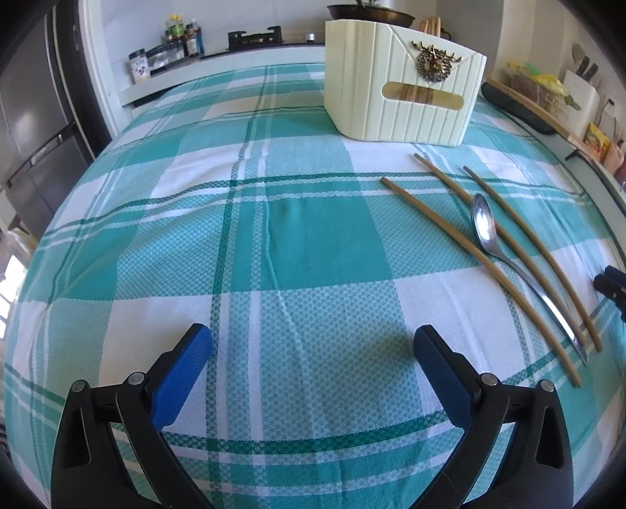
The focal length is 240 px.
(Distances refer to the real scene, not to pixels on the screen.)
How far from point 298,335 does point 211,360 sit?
0.147ft

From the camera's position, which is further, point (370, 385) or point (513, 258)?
point (513, 258)

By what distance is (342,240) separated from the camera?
146 mm

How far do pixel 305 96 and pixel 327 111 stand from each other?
0.275 ft

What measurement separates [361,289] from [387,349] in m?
0.035

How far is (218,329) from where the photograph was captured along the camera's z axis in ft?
0.370

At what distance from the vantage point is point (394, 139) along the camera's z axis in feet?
0.716

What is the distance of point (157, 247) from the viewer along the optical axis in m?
0.140

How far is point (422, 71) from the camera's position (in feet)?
0.498

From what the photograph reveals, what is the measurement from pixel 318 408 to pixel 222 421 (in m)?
0.045

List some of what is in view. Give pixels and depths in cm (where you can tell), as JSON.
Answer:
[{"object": "teal plaid tablecloth", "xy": [274, 235], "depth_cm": 14.7}, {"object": "brass deer-head emblem", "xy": [433, 65]}, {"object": "steel spoon", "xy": [485, 229], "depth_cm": 13.5}, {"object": "spice jar", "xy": [139, 67]}, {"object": "cream utensil holder", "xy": [403, 82], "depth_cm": 16.5}]

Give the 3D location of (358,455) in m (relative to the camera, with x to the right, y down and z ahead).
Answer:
(0.021, 0.085, 0.078)

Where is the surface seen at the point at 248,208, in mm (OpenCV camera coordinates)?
(-43, -35, 162)

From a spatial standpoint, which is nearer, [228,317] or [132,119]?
[228,317]

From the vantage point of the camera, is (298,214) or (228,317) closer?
(228,317)

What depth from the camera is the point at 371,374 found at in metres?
0.100

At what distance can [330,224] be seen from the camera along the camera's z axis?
6.03 inches

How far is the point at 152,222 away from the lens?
157 millimetres
